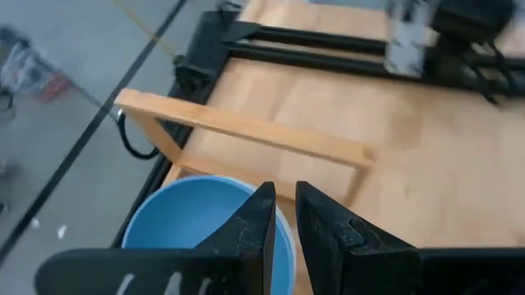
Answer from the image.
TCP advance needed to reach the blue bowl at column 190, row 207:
0.126m
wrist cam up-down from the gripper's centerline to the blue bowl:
Down 0.085m
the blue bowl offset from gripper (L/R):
Left 0.082m
